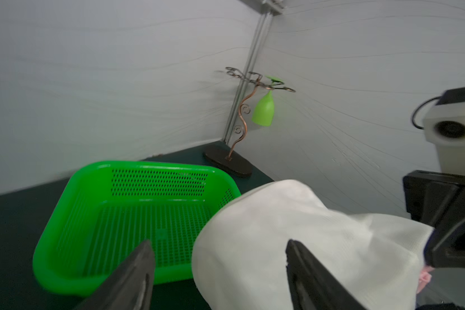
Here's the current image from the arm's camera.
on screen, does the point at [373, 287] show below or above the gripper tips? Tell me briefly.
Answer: In the image, the point at [373, 287] is below the gripper tips.
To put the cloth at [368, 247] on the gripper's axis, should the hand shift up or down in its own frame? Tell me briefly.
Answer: The gripper should go down.
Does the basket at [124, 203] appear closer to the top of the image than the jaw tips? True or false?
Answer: True.
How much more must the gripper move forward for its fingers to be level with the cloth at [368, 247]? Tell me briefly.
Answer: 4.2 cm along the approach axis.
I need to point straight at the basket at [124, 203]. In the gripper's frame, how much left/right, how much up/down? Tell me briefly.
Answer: It's 23.9 cm to the left and 24.4 cm down.
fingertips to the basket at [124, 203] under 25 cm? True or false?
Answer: false
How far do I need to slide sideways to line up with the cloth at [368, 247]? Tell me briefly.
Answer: Roughly 12.3 cm to the right.
